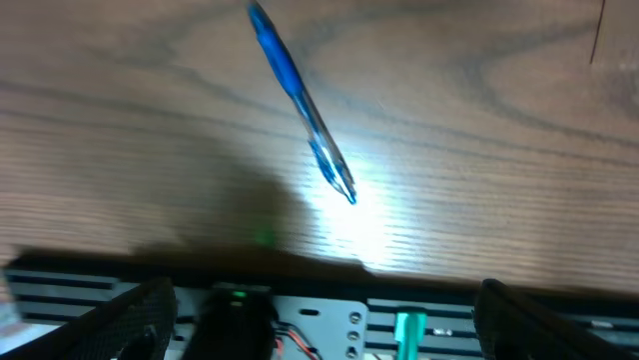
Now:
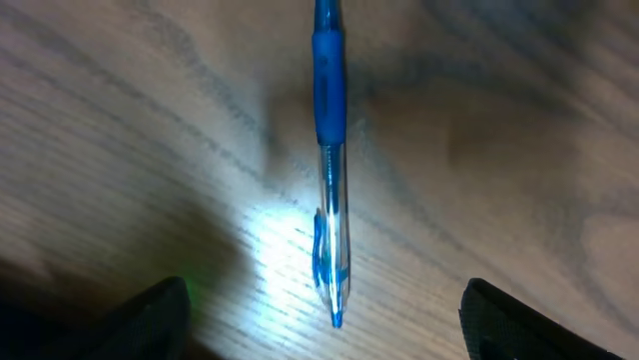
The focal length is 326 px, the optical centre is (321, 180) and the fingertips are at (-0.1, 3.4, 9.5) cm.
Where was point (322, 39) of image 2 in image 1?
[263, 37]
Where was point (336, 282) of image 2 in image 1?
[339, 174]
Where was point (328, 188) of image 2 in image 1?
[307, 120]
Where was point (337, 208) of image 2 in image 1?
[318, 129]
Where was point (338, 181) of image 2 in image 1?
[311, 114]
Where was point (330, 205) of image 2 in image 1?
[312, 130]
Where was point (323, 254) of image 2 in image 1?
[324, 161]
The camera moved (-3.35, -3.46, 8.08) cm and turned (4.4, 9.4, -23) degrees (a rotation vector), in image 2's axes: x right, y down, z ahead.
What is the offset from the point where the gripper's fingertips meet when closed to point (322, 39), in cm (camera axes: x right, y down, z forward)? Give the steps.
In image 1: (263, 37)
Lens distortion: small
With the camera's turn undone = (263, 37) rotated by (-4.4, -9.4, 23) degrees = (267, 40)
Shift in x = 267 − 322 = -55 px
Pixels from centre = 267 − 321 = -54 px
Depth = (focal length × move right − pixels from centre × move ahead) / shift = (326 × (-3.35) − (-54) × 8.08) / (-55) = (-1092.1 − (-436.32)) / (-55) = -655.78 / (-55) = 11.9 cm
Right of the camera = (x − centre x) × depth / focal length = (322 − 321) × 11.9 / 326 = 0.0 cm
Down from the camera = (y − centre y) × depth / focal length = (39 − 180) × 11.9 / 326 = -5.1 cm
Offset = (right, down, depth) − fingertips = (0.0, -5.1, 11.9) − (-0.1, 3.4, 9.5) = (0.1, -8.5, 2.4) cm
Would the fingertips close on that exact spot? no
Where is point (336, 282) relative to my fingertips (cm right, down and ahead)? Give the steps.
In image 1: (339, 174)
Lens distortion: small
With the camera's turn undone = (339, 174) rotated by (-4.4, -9.4, 23) degrees = (283, 195)
Shift in y = 195 − 282 = -87 px
Pixels from centre = 195 − 180 = 15 px
Depth = (focal length × move down − pixels from centre × move ahead) / shift = (326 × (-3.46) − 15 × 8.08) / (-87) = (-1127.96 − 121.2) / (-87) = -1249.16 / (-87) = 14.4 cm
Right of the camera = (x − centre x) × depth / focal length = (336 − 321) × 14.4 / 326 = 0.7 cm
Down from the camera = (y − centre y) × depth / focal length = (282 − 180) × 14.4 / 326 = 4.5 cm
Offset = (right, down, depth) − fingertips = (0.7, 4.5, 14.4) − (-0.1, 3.4, 9.5) = (0.8, 1.1, 4.9) cm
Would the fingertips close on that exact spot? no
